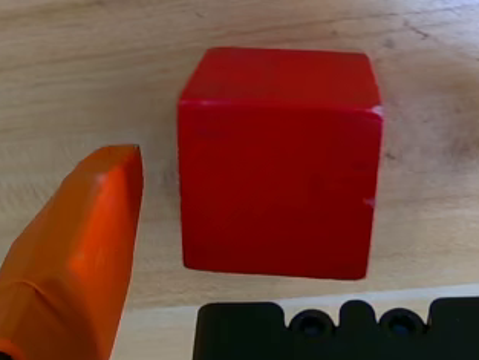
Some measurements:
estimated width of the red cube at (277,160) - 37 mm
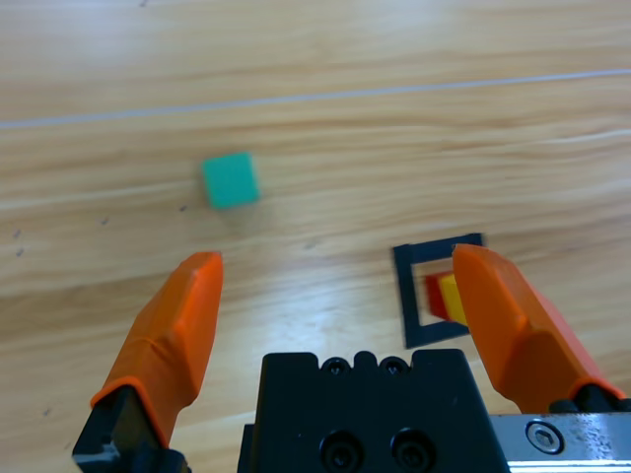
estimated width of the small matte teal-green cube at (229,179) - 43 mm
